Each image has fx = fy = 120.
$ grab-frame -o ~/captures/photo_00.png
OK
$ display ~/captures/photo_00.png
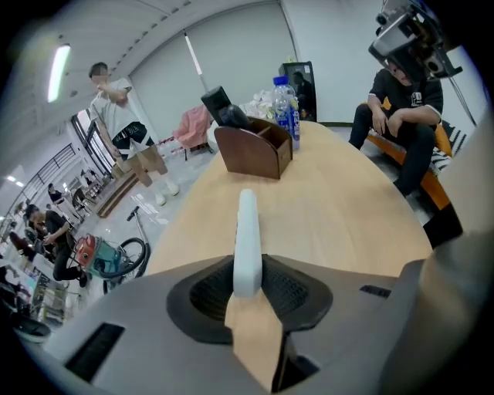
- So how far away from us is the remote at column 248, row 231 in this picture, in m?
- 0.111 metres
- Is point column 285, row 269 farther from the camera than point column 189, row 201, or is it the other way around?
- Point column 189, row 201
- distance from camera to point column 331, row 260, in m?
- 0.116 metres
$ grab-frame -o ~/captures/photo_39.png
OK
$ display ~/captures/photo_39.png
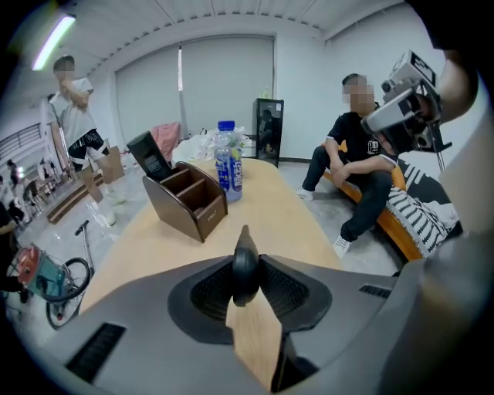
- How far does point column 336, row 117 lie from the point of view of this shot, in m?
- 1.746 metres
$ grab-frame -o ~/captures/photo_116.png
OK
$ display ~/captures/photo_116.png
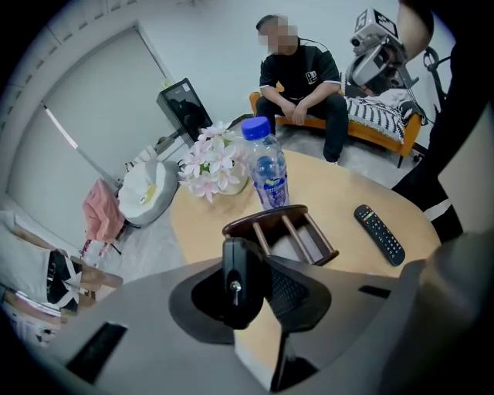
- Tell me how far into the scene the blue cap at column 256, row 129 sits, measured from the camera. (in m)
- 0.139 metres
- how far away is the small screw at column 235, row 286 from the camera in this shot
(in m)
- 0.069 metres
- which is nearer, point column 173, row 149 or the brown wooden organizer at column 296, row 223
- The brown wooden organizer at column 296, row 223
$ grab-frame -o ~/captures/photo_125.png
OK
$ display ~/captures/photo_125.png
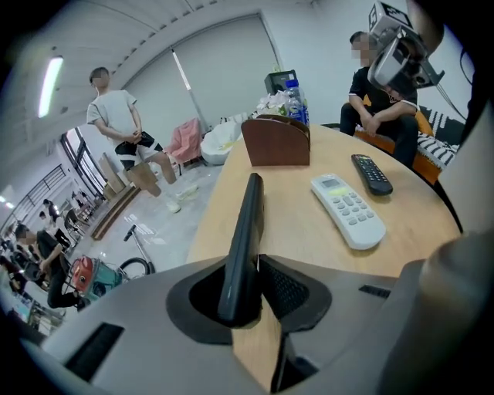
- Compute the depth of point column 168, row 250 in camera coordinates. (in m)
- 0.786 metres
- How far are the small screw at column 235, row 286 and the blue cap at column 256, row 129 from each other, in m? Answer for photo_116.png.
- 0.168 metres
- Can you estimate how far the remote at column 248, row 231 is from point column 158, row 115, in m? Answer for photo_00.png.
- 3.443 metres
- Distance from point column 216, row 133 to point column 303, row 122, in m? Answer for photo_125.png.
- 1.975 metres
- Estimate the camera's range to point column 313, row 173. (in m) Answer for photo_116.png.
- 0.321 metres
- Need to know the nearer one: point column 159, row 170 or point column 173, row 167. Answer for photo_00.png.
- Point column 159, row 170
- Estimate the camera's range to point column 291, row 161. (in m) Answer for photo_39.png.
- 2.282 metres
